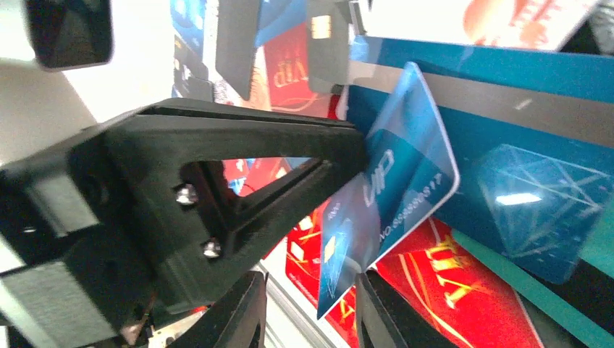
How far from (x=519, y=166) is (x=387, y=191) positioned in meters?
0.037

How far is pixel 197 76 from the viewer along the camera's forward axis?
0.856 feet

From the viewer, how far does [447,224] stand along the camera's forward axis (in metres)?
0.099

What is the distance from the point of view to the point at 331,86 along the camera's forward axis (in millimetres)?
131

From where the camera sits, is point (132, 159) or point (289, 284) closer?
point (132, 159)

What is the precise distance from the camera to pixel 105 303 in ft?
0.262

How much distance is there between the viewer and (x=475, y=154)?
87 millimetres

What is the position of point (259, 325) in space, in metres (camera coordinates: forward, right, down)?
(0.088, -0.014, 0.042)

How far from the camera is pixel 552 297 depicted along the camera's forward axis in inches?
3.13

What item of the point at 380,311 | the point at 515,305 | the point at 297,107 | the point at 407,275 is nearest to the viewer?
the point at 380,311

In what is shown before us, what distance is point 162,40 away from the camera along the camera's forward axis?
321 mm

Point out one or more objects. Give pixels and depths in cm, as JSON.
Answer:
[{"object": "blue diamond-print card", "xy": [550, 217], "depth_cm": 7.6}]

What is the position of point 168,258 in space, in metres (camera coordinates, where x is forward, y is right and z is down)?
(0.098, -0.044, 0.026)

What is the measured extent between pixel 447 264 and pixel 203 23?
0.226 metres

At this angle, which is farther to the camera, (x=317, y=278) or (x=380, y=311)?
(x=317, y=278)

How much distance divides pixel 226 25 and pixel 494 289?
7.99 inches

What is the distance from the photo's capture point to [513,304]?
0.293ft

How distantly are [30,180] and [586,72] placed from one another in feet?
0.409
